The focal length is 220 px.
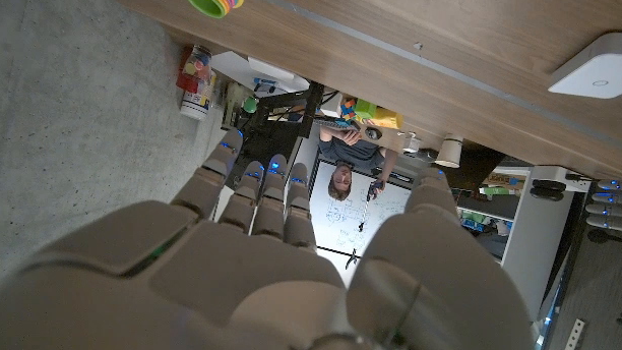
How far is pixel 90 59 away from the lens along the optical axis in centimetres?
53.4

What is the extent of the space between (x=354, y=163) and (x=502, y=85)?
4.638ft

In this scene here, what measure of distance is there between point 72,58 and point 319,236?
195.8 centimetres

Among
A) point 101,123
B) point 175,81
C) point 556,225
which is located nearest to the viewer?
point 101,123

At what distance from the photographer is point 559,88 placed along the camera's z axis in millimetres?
336

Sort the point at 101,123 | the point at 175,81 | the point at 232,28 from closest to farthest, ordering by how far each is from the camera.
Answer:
the point at 232,28 → the point at 101,123 → the point at 175,81

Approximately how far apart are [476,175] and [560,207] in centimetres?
132.0

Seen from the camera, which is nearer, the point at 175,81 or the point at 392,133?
the point at 175,81

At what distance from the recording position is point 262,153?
3.338 feet

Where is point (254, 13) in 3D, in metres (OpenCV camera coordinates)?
(-0.107, -0.281, 0.437)

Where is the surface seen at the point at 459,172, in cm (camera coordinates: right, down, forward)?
(61.0, -0.8, 92.3)

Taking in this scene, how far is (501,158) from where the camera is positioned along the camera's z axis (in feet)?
2.636

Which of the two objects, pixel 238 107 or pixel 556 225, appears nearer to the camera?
pixel 238 107

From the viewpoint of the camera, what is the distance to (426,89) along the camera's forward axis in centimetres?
51.3

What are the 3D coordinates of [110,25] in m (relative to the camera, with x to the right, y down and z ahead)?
(-0.490, -0.335, 0.563)

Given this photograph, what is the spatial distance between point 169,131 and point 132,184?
26.6 cm

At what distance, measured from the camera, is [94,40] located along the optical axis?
0.529 meters

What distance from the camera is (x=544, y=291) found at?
1581 mm

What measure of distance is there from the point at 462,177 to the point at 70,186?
124.6cm

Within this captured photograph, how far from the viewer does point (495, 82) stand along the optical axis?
0.419 metres

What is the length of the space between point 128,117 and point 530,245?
2.330 meters

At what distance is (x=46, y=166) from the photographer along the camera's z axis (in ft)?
1.610

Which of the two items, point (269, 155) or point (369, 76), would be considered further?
point (269, 155)
